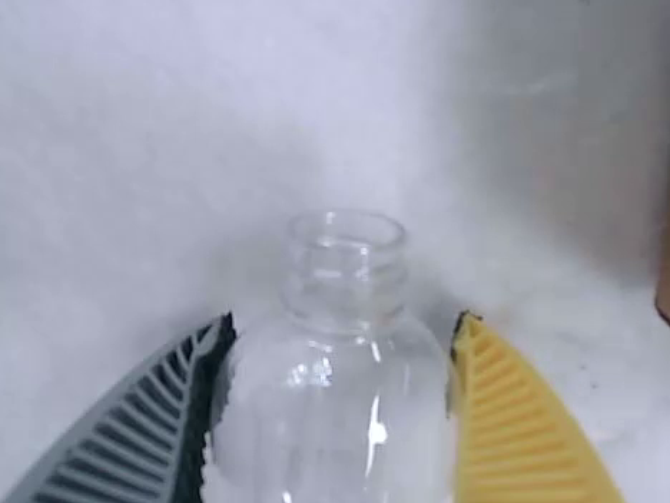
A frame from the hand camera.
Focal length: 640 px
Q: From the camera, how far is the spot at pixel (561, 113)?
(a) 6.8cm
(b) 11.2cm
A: b
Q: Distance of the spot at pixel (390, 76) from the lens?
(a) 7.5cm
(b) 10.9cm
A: b
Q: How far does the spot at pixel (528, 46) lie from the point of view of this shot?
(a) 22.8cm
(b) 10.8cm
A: b
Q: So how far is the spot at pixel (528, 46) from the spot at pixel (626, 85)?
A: 1.8cm.
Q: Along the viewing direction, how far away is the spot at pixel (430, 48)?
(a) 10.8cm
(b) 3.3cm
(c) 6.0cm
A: a
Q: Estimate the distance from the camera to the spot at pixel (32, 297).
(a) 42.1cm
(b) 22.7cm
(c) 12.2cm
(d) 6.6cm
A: c
